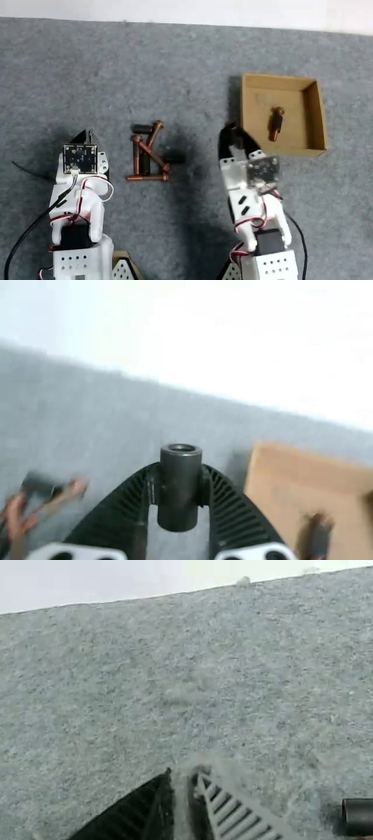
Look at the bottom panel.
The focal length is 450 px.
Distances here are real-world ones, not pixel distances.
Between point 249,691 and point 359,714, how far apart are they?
7.6 centimetres

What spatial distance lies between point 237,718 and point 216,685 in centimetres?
4.1

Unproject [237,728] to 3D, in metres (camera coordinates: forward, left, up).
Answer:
(0.292, -0.033, -0.019)

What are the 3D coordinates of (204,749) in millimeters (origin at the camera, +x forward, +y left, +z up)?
(283, -11, -31)

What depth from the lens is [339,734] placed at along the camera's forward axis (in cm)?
27.1

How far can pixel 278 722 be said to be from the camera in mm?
289

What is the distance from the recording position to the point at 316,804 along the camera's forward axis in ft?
0.774

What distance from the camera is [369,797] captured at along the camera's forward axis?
23.2cm

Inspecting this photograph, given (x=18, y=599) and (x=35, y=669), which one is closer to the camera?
(x=35, y=669)

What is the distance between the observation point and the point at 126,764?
287 mm

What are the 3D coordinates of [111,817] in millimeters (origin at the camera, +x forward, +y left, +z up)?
(112, 19, -29)

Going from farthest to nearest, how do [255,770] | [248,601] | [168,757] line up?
1. [248,601]
2. [168,757]
3. [255,770]

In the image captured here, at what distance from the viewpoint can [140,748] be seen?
295 millimetres

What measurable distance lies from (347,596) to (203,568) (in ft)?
0.459

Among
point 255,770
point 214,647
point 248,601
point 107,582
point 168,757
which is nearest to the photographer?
point 255,770

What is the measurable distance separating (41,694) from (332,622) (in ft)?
0.794

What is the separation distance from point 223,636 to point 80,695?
0.127 m

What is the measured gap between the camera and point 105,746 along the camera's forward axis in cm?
30.4

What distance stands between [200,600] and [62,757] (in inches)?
8.27

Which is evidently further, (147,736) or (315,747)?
(147,736)

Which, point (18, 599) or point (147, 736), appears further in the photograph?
point (18, 599)

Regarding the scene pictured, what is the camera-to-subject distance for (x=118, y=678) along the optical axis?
14.29 inches

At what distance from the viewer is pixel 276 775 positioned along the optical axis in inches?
10.09
